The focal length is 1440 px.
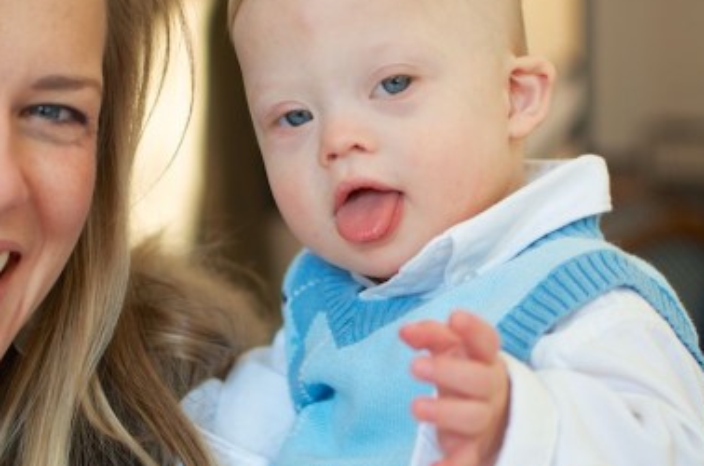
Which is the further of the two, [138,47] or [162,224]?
[162,224]

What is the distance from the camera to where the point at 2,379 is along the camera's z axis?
152cm

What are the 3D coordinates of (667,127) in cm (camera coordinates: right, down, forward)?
(144, -48, 664)

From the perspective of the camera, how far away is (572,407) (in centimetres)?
108

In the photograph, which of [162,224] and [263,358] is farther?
[162,224]

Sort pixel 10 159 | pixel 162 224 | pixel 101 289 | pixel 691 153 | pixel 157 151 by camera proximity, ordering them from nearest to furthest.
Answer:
pixel 10 159 → pixel 101 289 → pixel 162 224 → pixel 157 151 → pixel 691 153

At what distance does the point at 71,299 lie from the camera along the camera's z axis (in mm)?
1509

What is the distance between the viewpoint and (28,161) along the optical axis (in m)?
1.34

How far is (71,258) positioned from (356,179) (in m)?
0.39

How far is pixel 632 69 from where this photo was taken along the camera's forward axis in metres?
6.77

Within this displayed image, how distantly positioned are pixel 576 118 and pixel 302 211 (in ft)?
16.9

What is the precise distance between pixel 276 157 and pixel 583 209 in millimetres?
290

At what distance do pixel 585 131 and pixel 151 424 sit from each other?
5.13m

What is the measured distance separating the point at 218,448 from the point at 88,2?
480 millimetres

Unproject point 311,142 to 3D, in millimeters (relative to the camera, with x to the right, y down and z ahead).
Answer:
(-37, -83, 1328)

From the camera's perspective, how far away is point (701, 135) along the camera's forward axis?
654 cm

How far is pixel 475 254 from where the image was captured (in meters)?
1.29

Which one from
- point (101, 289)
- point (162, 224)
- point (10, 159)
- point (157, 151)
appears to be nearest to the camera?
point (10, 159)

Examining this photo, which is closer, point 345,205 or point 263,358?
point 345,205

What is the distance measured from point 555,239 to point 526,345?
0.44 ft

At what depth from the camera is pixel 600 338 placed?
117 cm

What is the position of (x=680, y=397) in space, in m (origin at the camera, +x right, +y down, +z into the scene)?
(0.26, 0.13, 1.16)

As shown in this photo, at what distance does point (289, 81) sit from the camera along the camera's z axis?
1330mm
